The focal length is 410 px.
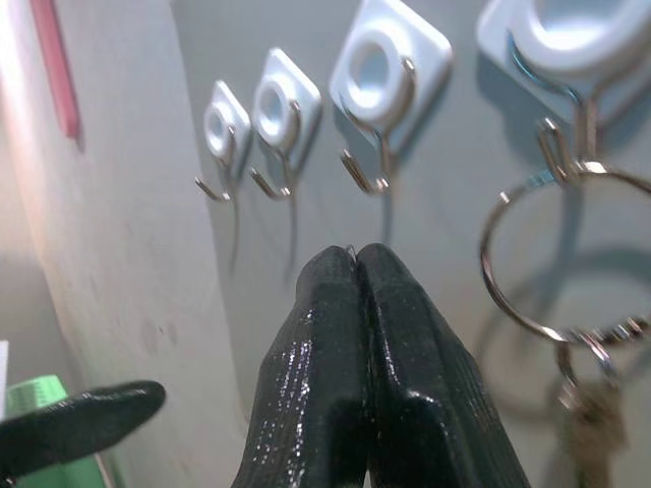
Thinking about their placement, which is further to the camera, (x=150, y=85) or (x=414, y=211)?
(x=150, y=85)

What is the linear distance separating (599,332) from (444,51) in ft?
0.27

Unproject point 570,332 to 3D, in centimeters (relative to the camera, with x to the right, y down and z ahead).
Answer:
(5.7, 2.2, 9.4)

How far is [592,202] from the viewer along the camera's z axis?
0.290 ft

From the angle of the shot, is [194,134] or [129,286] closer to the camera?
[194,134]

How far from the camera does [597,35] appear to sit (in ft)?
0.27

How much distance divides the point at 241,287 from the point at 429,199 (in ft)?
0.51

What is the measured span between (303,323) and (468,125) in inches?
2.84

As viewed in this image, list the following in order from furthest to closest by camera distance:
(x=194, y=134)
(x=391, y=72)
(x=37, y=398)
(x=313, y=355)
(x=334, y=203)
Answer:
(x=37, y=398) → (x=194, y=134) → (x=334, y=203) → (x=391, y=72) → (x=313, y=355)

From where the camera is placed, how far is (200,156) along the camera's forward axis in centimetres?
25.8

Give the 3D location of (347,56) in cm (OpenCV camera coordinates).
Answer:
(0.8, -6.3, 14.2)

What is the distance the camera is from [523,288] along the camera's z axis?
0.10 meters

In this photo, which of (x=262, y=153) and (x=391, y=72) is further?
(x=262, y=153)

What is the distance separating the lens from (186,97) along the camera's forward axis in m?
0.26

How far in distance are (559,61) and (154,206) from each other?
13.47 inches

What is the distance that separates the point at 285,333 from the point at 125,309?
53.9 centimetres

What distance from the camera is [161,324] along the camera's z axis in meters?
0.43

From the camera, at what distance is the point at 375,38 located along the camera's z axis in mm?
131

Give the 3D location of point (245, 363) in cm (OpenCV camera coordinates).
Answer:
(-5.1, 8.0, 26.4)

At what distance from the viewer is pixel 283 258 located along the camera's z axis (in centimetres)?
19.8

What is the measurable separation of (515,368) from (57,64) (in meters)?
0.69

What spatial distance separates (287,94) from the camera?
0.17 meters

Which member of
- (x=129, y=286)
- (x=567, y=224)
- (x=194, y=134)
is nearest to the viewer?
(x=567, y=224)
